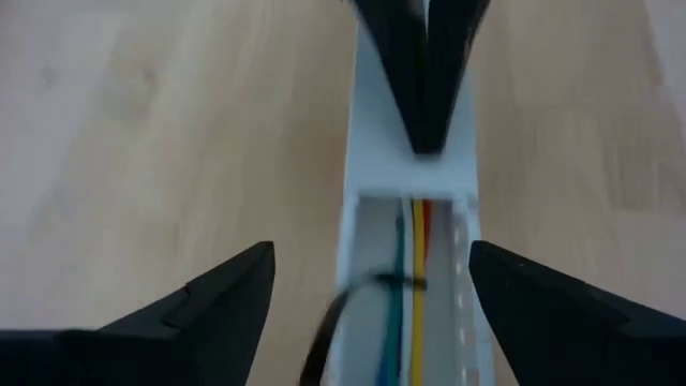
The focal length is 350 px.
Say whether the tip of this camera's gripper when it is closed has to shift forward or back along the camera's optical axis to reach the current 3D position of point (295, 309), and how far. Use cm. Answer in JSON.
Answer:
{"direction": "forward", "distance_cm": 5.0}

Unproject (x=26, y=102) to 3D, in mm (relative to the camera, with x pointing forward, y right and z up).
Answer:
(214, -199, 59)

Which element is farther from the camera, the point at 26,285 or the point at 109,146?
the point at 109,146

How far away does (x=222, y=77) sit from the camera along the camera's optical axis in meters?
0.214

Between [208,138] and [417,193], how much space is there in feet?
0.418

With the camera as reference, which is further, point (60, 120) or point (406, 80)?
point (60, 120)

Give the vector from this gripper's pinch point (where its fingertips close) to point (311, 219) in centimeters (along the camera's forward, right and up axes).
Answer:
(6.6, -2.7, 0.8)

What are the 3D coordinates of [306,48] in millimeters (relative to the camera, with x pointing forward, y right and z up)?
(220, -25, 94)

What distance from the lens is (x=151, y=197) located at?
184 mm

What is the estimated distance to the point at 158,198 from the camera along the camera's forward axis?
0.604 ft

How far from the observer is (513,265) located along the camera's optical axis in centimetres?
8.6

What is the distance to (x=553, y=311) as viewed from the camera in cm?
7.1

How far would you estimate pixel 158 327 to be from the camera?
5.6cm

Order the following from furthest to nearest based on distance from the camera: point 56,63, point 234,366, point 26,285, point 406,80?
point 56,63 > point 26,285 > point 406,80 > point 234,366

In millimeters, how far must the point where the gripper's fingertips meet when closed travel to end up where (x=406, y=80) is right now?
62

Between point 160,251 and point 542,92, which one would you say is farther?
point 542,92

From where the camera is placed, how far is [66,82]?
219 millimetres

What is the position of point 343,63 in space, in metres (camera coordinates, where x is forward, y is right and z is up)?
(0.213, -0.001, 0.082)

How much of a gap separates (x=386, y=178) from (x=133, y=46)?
0.203m

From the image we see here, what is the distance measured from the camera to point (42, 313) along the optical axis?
0.164m

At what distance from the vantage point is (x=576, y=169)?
0.179m

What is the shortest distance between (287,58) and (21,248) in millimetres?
177

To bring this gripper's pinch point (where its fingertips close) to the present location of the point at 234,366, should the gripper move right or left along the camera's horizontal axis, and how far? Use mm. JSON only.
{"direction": "left", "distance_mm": 35}

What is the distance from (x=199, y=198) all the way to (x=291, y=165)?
0.051 m

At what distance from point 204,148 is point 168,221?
4.5 centimetres

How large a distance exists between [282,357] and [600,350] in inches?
4.91

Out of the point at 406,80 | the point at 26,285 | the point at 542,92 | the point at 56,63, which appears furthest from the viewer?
the point at 56,63
